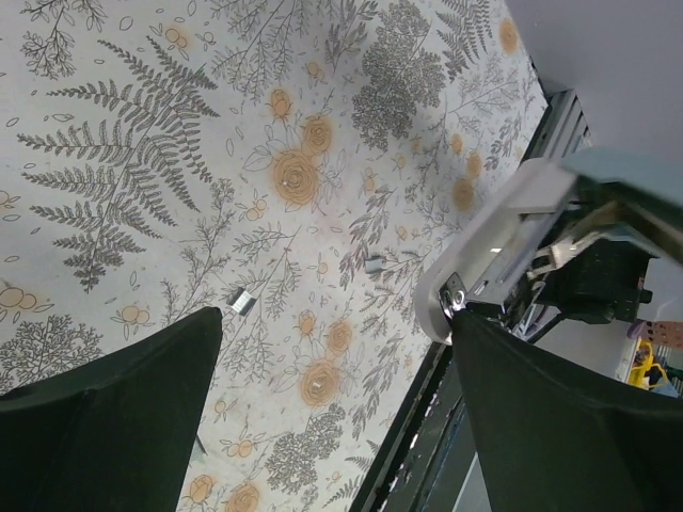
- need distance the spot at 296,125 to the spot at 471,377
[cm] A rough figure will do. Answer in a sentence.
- I get 26 cm.
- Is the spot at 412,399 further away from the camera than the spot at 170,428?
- Yes.
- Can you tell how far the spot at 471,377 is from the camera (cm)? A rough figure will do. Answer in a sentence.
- It's roughly 13 cm from the lens.
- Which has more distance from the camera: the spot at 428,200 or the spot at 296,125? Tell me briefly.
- The spot at 428,200, I'd say.
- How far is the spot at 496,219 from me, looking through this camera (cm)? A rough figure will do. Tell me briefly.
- Maybe 16 cm.
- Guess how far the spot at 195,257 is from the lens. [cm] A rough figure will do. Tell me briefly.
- 28 cm.
